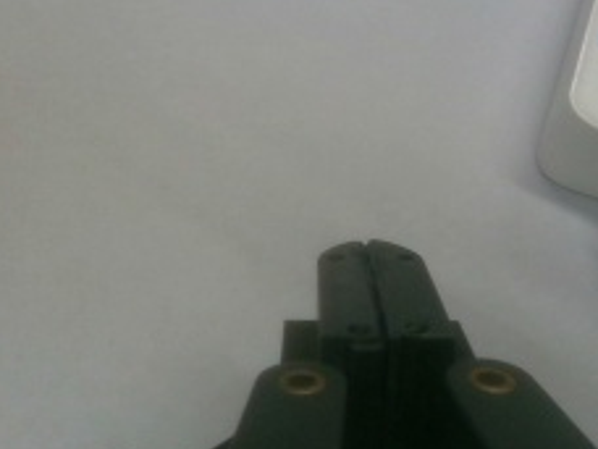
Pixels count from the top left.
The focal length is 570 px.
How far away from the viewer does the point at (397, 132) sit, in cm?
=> I'd estimate 19.3 centimeters.
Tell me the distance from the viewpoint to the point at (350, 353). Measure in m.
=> The depth is 0.079 meters.
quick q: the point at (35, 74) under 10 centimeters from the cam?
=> nope
